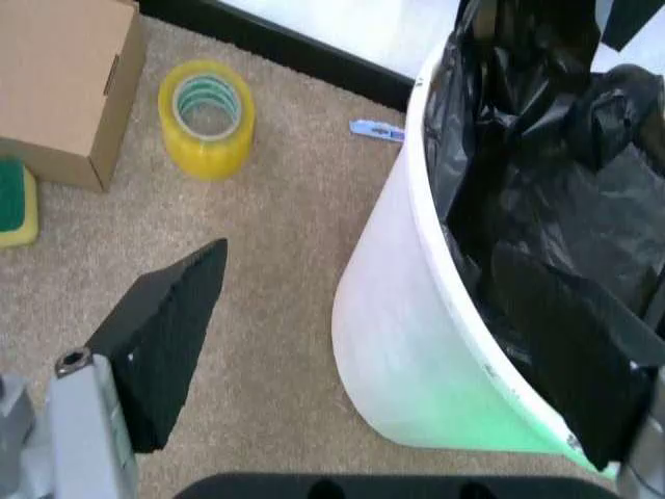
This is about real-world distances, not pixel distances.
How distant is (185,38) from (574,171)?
535 millimetres

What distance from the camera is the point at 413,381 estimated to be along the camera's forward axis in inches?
10.42

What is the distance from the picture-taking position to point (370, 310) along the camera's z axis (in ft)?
0.972

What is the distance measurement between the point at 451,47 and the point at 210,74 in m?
0.350

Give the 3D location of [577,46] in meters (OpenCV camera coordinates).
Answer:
(0.186, -0.117, 0.256)

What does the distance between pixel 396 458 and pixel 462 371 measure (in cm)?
23.7

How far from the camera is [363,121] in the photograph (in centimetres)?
56.9

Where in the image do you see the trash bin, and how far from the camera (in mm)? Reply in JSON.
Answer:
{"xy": [416, 344], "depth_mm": 241}

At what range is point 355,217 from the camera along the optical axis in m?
0.506

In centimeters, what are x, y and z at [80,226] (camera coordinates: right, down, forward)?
(-29.6, -2.2, 38.9)

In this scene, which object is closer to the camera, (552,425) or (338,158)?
(552,425)

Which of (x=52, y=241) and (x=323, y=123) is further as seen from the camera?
(x=323, y=123)

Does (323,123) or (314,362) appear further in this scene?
(323,123)

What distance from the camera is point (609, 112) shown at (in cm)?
27.2

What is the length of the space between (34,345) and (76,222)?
0.110 m

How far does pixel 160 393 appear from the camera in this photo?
8.5 centimetres

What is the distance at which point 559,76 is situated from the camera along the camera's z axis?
26.7cm

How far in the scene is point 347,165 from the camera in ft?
1.749
